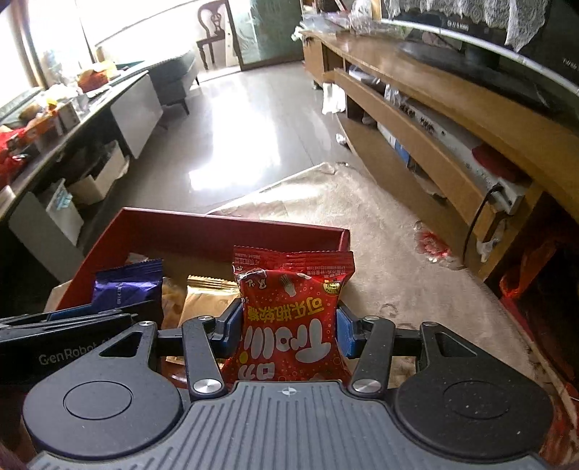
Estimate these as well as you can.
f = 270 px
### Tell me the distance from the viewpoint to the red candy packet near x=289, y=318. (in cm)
~12.4 centimetres

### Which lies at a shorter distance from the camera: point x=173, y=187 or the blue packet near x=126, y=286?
the blue packet near x=126, y=286

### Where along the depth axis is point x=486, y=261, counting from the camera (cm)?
~32.6 centimetres

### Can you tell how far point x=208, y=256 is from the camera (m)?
~0.293 metres

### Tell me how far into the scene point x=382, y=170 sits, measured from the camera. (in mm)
~594 millimetres

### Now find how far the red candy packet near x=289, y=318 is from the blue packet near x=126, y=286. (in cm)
~12.0 centimetres

